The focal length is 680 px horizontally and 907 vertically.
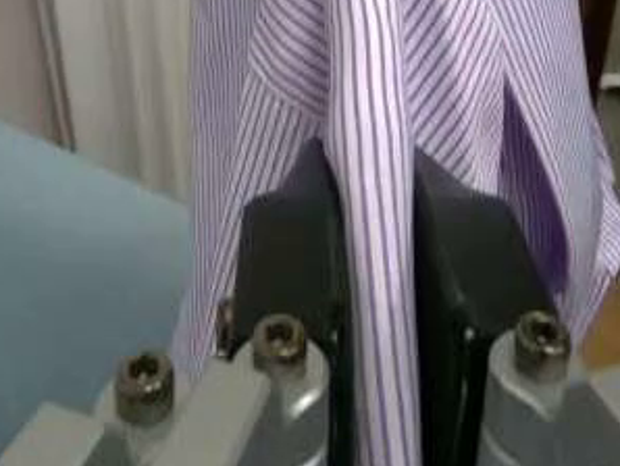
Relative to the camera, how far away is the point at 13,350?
0.692 m

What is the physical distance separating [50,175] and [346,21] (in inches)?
23.27

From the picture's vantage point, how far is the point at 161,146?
49.26 inches

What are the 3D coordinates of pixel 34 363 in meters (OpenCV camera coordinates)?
(-0.286, 0.101, 0.698)

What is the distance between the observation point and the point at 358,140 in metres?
0.125

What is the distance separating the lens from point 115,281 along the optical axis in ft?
2.167

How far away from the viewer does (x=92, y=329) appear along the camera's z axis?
0.676 metres

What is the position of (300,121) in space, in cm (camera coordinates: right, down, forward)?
(-0.2, -1.9, 15.6)

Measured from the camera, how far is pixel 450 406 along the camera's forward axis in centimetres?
10.4

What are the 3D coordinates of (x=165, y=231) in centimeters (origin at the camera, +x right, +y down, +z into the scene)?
(-14.4, -0.1, 66.9)

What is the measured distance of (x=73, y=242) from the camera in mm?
654

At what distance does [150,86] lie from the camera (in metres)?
1.188

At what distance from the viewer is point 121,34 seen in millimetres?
1139
